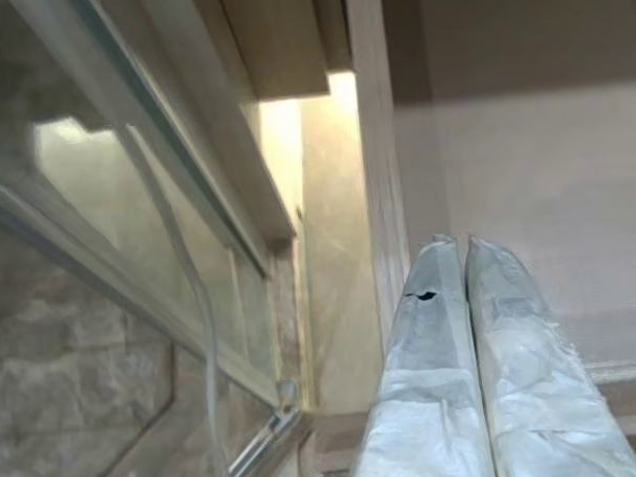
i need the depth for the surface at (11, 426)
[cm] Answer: 66.1 cm.
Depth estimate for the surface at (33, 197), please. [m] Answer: 0.247 m.
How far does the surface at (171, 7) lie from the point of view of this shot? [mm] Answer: 385 mm.
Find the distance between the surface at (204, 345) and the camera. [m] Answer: 0.408 m.
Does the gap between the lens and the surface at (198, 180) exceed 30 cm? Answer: Yes.
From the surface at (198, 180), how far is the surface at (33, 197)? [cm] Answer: 23.7 cm.
